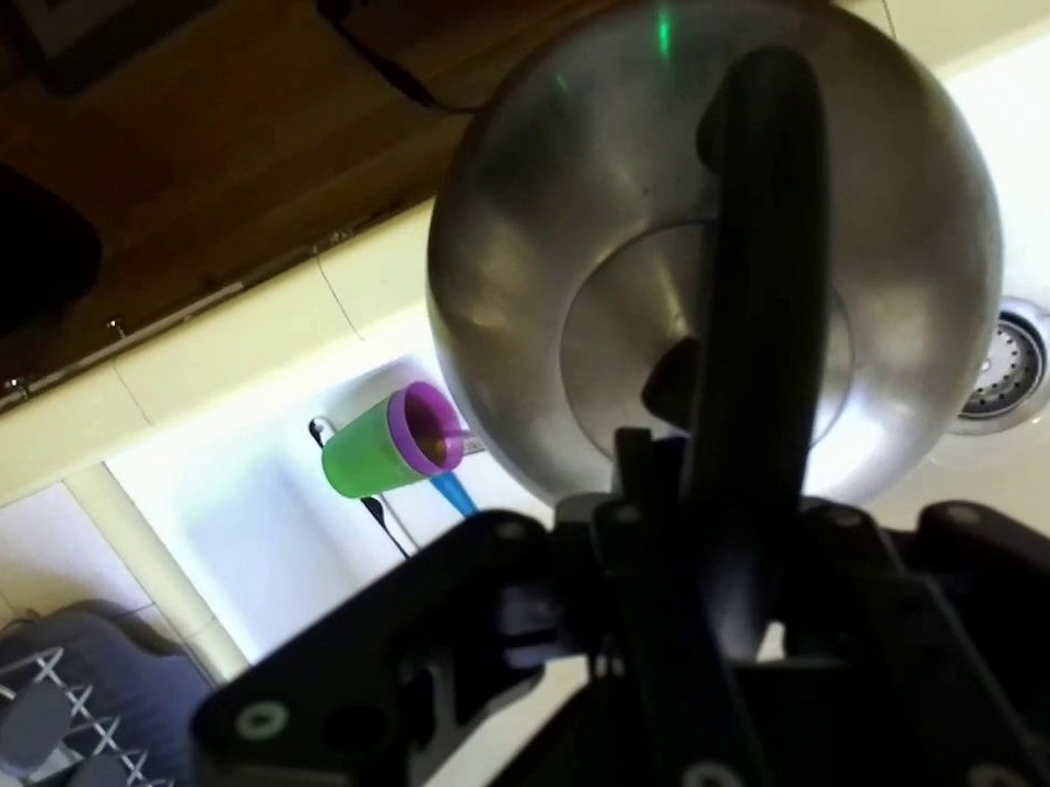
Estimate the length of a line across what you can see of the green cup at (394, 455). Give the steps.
True size ≈ 6.7 cm
Edges: (377, 404), (404, 485)
Size in the image = √((404 − 377)² + (485 − 404)²) = 85 px
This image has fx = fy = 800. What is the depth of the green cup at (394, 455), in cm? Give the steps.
Distance from the camera = focal length × true size / size in the image = 800 × 6.7 / 85 = 63.1 cm
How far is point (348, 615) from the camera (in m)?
0.10
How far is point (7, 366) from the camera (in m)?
1.58
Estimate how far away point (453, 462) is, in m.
0.66
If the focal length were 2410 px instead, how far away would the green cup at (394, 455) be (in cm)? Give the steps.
Distance from the camera = focal length × true size / size in the image = 2410 × 6.7 / 85 = 190.0 cm
